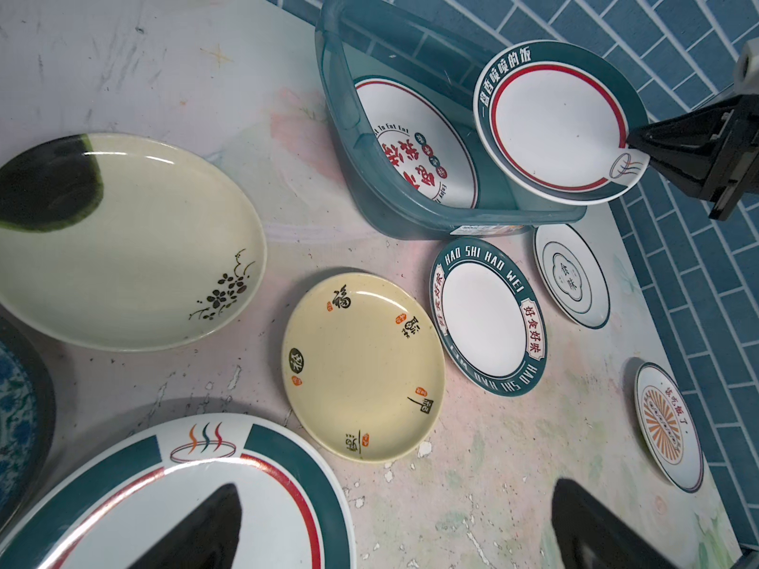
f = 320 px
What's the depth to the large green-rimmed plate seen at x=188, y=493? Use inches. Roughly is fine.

8

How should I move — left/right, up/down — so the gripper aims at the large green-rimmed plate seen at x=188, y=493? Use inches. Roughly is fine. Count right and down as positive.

-5, 4

